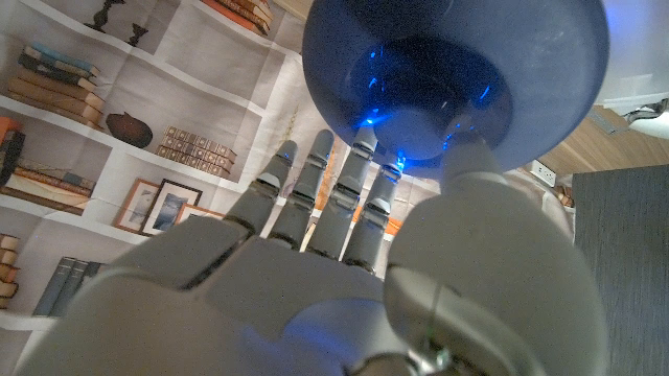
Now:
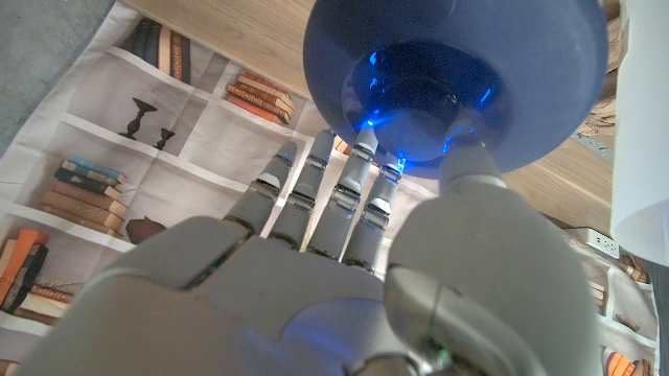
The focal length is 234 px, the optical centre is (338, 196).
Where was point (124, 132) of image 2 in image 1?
[91, 23]
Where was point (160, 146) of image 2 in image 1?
[133, 43]
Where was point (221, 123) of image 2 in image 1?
[197, 25]
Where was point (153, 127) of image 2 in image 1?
[123, 22]
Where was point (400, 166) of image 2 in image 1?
moved
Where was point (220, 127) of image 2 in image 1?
[196, 30]
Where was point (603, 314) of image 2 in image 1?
hidden
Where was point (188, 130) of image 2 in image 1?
[162, 28]
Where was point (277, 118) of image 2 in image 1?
[255, 27]
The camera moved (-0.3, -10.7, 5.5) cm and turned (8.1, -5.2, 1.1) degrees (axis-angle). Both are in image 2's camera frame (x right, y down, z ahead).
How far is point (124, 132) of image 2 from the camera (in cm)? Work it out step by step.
Match in image 1: (91, 23)
Lens distortion: small, but non-square pixels can throw off triangulation
Estimated depth ≈ 46.5 cm
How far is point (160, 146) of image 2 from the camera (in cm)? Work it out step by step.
Match in image 1: (133, 43)
Lens distortion: small, but non-square pixels can throw off triangulation
Estimated depth ≈ 46.9 cm
